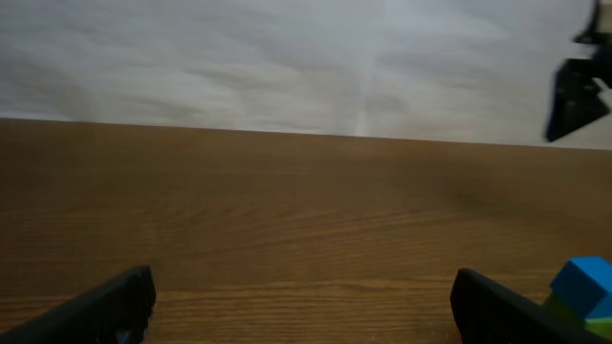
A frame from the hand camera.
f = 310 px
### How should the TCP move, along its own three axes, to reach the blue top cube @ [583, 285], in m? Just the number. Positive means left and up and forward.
[-0.192, -0.091, 0.099]

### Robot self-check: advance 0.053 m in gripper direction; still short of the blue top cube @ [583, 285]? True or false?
true

